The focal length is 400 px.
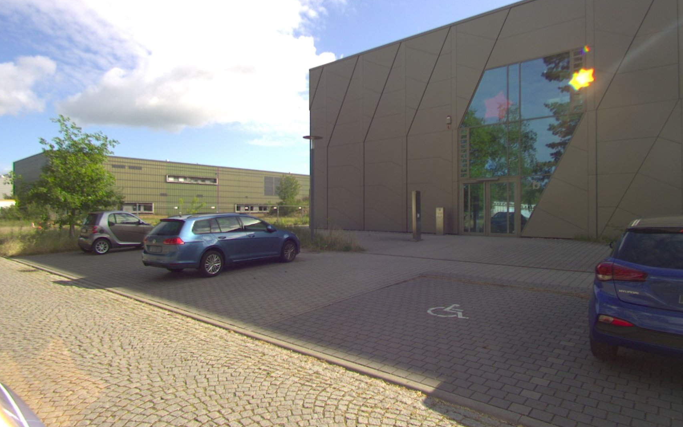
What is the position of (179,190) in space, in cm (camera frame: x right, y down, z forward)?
(-3073, -433, 7497)

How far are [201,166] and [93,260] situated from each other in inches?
2720

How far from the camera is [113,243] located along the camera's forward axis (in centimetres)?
1467

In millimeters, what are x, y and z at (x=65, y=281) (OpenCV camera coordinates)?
(-6398, 1534, 9127)

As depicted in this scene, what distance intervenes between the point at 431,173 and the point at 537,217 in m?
5.17

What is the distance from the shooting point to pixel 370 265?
34.5ft

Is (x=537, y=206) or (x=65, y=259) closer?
(x=65, y=259)

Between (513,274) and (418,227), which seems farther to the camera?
(418,227)

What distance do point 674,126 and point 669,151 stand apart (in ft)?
2.79

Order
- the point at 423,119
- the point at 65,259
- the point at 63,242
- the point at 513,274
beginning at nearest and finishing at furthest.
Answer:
the point at 513,274, the point at 65,259, the point at 63,242, the point at 423,119

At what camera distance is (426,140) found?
1996cm

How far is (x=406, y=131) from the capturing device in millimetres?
20764

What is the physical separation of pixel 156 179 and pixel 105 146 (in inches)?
2328

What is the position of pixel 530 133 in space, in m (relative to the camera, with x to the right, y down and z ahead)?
(19.43, -7.99, 41.54)

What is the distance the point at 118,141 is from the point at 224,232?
38.3ft

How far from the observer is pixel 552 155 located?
127ft

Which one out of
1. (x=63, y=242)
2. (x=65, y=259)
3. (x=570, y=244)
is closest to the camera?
(x=65, y=259)

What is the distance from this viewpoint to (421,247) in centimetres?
1477

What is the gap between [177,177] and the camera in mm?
74320

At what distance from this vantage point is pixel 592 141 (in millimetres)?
15570

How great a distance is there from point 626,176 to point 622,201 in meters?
0.91

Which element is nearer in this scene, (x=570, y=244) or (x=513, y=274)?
(x=513, y=274)

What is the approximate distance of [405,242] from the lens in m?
16.5
